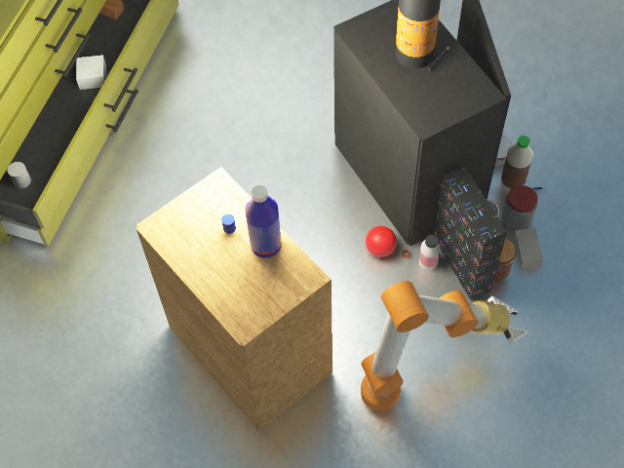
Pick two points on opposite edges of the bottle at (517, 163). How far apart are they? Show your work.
Real size ~ 6.4 cm
Opposite edges: (505, 160), (530, 166)
Size in the image = sqrt((530 - 505)**2 + (166 - 160)**2) = 26 px
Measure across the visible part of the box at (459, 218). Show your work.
Real size ~ 25.1 cm
Opposite edges: (441, 186), (494, 276)
Size in the image = sqrt((494 - 441)**2 + (276 - 186)**2) = 104 px
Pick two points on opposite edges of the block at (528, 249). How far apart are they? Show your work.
Real size ~ 10.2 cm
Opposite edges: (524, 229), (532, 267)
Size in the image = sqrt((532 - 524)**2 + (267 - 229)**2) = 39 px
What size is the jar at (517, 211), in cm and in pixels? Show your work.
Real size ~ 11.5 cm
Opposite edges: (512, 228), (526, 186)
Size in the image = sqrt((526 - 512)**2 + (228 - 186)**2) = 44 px
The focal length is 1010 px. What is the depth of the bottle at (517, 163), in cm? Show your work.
Distance from the camera = focal length * real size / size in the image = 1010 * 6.4 / 26 = 248.6 cm
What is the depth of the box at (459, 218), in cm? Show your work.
Distance from the camera = focal length * real size / size in the image = 1010 * 25.1 / 104 = 243.8 cm
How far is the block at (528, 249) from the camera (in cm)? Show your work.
Distance from the camera = focal length * real size / size in the image = 1010 * 10.2 / 39 = 264.2 cm
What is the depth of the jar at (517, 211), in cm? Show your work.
Distance from the camera = focal length * real size / size in the image = 1010 * 11.5 / 44 = 264.0 cm
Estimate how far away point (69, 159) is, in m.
2.527
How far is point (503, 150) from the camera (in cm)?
267.5
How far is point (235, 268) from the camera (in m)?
2.014
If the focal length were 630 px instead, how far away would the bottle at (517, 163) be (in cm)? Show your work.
Distance from the camera = focal length * real size / size in the image = 630 * 6.4 / 26 = 155.1 cm
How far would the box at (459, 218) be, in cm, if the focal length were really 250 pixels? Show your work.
Distance from the camera = focal length * real size / size in the image = 250 * 25.1 / 104 = 60.3 cm
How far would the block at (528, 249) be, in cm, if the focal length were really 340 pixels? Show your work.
Distance from the camera = focal length * real size / size in the image = 340 * 10.2 / 39 = 88.9 cm
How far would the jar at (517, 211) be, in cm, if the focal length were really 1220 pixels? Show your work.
Distance from the camera = focal length * real size / size in the image = 1220 * 11.5 / 44 = 318.9 cm
